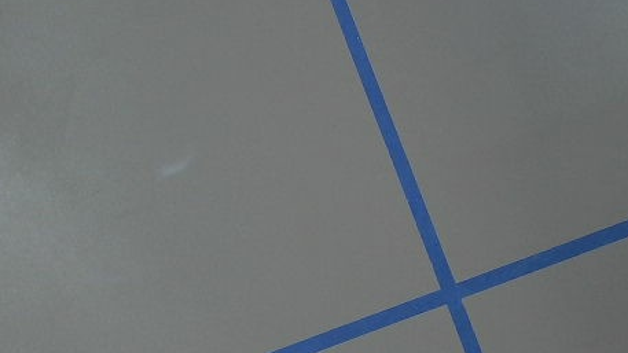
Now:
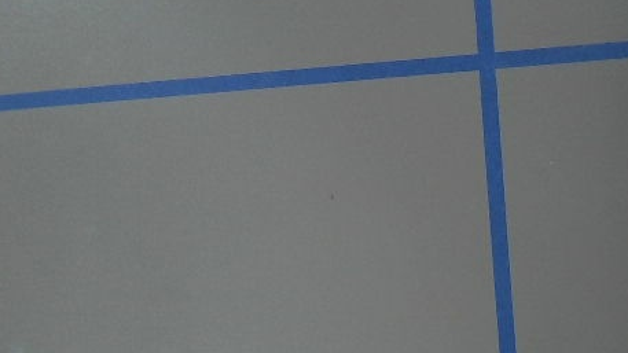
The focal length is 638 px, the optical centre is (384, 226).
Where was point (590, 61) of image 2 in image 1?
[544, 268]
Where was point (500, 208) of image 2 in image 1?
out of view
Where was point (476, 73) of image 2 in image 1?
[444, 308]
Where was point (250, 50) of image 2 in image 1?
[230, 343]
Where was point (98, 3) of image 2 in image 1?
[78, 339]
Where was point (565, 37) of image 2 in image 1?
[514, 253]
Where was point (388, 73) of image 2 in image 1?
[363, 330]
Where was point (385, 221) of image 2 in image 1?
out of view
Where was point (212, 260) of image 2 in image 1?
out of view
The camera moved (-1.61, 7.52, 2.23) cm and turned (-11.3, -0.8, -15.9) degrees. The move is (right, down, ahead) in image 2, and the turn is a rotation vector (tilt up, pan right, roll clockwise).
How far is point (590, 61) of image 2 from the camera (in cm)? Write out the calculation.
Same point in image 1: (544, 268)
Lens distortion: small
With the camera's turn undone = (544, 268) rotated by (11.3, 0.8, 15.9) degrees = (553, 187)
Shift in y = 187 - 61 = 126 px
Pixels from centre = 187 - 226 = -39 px
Depth = (focal length * move down - pixels from centre * move ahead) / shift = (638 * 7.52 - (-39) * 2.23) / 126 = (4797.76 - (-86.97)) / 126 = 4884.73 / 126 = 38.8 cm
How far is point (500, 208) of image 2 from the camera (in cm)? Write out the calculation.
Same point in image 1: out of view, so can't triangulate
Depth by eye ~ 39.1 cm
